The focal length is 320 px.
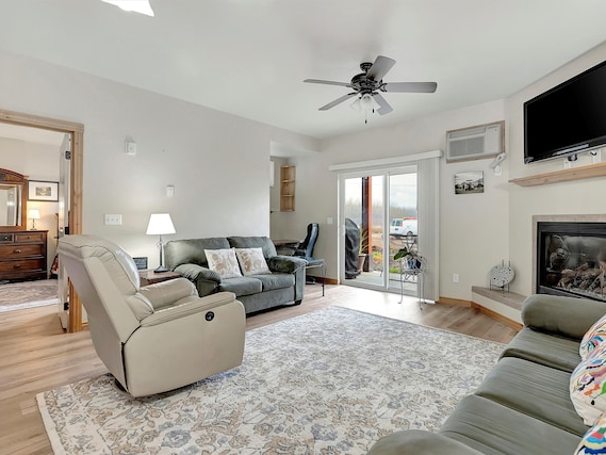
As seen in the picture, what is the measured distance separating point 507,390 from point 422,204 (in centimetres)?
372

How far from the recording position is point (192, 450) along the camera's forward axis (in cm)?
161

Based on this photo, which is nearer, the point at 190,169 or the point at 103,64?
the point at 103,64

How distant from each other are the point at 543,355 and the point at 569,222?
2.18 meters

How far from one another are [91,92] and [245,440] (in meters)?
3.68

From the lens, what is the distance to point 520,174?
3768 millimetres

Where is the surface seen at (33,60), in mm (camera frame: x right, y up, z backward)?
(-2564, 1595, -3146)

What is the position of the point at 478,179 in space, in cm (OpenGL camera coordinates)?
(236, 64, -423)

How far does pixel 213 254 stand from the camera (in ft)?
13.3

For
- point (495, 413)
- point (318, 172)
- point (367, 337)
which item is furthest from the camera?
point (318, 172)

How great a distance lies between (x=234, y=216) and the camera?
4829 mm

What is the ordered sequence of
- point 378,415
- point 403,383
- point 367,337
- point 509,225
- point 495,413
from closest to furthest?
point 495,413
point 378,415
point 403,383
point 367,337
point 509,225

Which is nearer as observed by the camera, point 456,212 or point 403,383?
point 403,383

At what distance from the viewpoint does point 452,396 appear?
205 centimetres

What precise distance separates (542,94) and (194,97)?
13.0 feet

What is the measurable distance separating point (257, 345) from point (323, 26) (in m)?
2.75

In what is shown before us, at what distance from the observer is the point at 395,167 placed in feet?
16.6

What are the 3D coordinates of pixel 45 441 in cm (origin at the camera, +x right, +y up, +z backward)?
(-134, -111, -171)

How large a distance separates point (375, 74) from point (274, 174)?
4.07 metres

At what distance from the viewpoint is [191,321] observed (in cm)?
206

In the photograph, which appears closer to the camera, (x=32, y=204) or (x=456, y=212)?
(x=456, y=212)

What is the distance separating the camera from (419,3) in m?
2.23

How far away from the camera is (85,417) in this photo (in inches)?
74.6
